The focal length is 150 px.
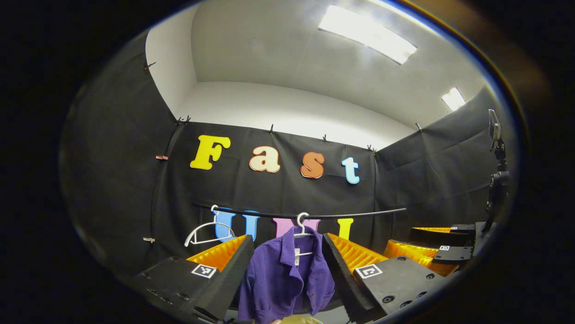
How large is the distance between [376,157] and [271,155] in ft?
3.415

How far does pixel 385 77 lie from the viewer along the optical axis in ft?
4.854

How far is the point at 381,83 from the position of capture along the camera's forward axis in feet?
5.342

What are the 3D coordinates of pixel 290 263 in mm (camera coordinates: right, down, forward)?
(7, 356, 356)

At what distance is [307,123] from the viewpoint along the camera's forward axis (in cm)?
191.3

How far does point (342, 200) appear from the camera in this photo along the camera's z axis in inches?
41.62

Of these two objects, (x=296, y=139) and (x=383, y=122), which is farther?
(x=383, y=122)

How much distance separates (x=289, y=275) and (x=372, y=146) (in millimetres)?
1530

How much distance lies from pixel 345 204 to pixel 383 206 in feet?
1.109

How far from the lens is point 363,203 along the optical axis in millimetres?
1074

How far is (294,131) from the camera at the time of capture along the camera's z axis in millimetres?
1345

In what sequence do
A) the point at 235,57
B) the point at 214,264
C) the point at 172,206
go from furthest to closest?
the point at 235,57 > the point at 172,206 > the point at 214,264

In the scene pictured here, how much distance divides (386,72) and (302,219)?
236.2cm

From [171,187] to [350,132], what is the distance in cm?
217.7

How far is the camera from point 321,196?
41.29 inches

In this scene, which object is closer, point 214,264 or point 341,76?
point 214,264

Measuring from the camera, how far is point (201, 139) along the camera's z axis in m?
1.090

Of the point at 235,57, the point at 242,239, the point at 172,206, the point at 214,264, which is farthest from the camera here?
the point at 235,57

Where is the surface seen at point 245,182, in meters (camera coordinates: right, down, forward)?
(-0.298, 0.160, 0.999)

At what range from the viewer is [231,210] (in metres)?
0.558

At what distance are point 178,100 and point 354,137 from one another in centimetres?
274.7

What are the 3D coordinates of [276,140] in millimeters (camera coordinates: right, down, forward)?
(-92, -201, 1228)

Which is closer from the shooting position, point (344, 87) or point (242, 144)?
point (242, 144)
